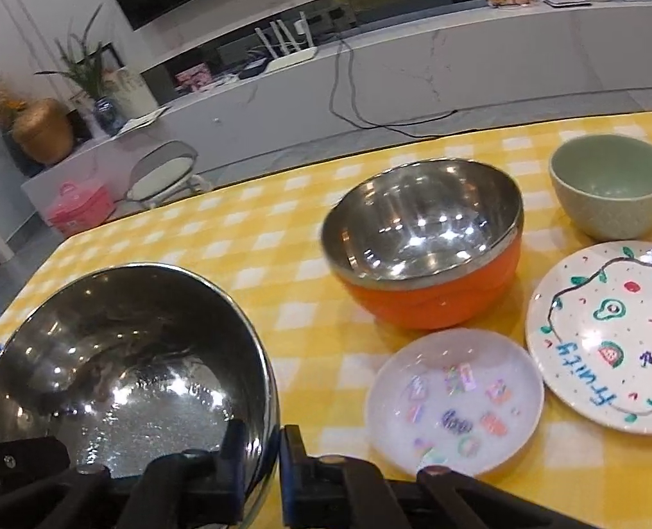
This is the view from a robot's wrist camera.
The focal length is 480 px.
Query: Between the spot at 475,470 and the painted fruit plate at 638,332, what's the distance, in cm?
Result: 13.1 centimeters
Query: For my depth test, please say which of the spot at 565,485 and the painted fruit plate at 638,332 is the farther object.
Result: the painted fruit plate at 638,332
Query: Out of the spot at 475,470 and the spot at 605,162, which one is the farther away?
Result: the spot at 605,162
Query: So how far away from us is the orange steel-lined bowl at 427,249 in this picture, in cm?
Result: 31.5 centimeters
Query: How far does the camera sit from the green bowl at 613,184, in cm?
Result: 31.6 centimeters
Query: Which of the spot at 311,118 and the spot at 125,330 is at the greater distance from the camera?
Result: the spot at 311,118
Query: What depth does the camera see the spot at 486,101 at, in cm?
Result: 153.7 centimeters
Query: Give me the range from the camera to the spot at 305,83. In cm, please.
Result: 164.1 centimeters
